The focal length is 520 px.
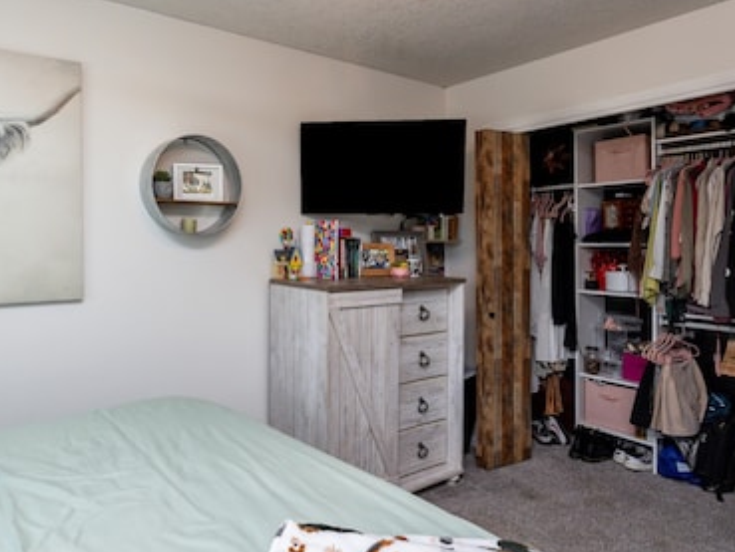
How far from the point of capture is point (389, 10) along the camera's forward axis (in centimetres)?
248

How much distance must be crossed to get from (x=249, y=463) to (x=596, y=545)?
1.83 metres

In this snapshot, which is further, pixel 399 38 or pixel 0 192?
pixel 399 38

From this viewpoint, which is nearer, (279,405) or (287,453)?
(287,453)

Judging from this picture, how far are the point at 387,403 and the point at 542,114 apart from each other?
1992mm

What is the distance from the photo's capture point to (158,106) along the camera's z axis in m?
2.43

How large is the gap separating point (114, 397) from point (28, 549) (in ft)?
4.81

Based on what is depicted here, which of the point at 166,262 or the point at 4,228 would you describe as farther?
the point at 166,262

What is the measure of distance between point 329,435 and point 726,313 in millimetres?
2251

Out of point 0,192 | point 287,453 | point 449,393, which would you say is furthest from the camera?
point 449,393

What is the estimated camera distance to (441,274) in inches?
147

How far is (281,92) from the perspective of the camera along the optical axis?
291 cm

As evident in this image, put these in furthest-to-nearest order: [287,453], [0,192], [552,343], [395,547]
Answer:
[552,343]
[0,192]
[287,453]
[395,547]

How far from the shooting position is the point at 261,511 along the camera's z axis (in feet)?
3.76

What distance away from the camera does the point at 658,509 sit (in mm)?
2863

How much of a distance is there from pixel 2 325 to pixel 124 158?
0.91 meters

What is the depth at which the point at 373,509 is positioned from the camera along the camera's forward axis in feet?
3.87

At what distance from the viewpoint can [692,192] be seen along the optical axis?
317 cm

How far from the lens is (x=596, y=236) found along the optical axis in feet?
12.3

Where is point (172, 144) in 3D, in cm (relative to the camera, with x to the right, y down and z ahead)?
(-97, -65, 244)

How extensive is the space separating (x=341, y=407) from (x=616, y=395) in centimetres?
204

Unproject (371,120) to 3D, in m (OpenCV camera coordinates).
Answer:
(0.00, -0.98, 3.25)

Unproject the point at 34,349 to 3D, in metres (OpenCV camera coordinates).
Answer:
(-1.45, 0.32, 2.11)
